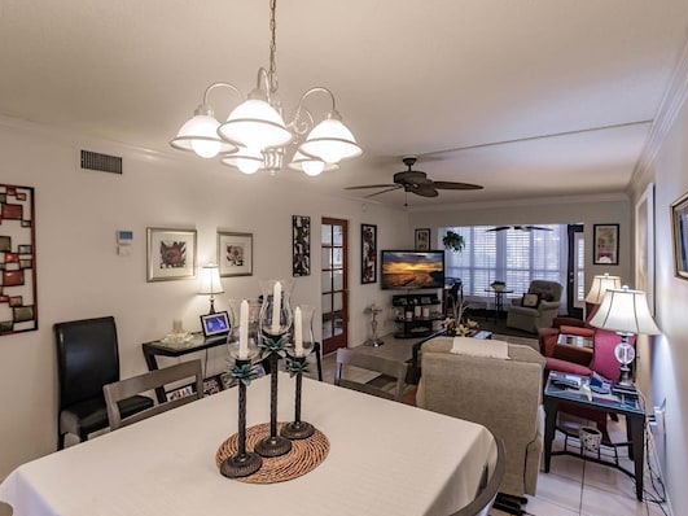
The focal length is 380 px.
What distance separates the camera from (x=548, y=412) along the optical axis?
8.21ft

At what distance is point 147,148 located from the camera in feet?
10.5

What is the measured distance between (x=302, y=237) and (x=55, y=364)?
2.86m

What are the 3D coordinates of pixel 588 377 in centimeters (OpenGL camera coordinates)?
(180, -88, -274)

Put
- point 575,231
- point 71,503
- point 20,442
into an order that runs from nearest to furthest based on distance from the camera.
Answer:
point 71,503, point 20,442, point 575,231

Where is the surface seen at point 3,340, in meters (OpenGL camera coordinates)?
(-2.24, -0.54, -2.52)

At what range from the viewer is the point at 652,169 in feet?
9.97

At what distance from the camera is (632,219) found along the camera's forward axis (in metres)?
5.46

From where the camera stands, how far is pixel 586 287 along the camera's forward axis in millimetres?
5999

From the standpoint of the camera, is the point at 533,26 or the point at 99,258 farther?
the point at 99,258

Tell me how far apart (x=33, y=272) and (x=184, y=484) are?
7.32 feet

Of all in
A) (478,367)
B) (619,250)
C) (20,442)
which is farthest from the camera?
(619,250)

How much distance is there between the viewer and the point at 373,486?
3.92 ft

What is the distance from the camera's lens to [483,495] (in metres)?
0.94

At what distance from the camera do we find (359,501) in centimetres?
113

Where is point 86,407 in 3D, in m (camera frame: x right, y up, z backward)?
(-1.73, -1.00, -2.57)

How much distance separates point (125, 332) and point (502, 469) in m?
3.05

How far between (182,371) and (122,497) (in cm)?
87

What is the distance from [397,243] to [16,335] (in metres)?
5.81

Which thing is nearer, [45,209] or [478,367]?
[478,367]

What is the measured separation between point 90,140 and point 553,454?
13.2 feet

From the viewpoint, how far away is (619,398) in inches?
94.4

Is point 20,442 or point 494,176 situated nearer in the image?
point 20,442
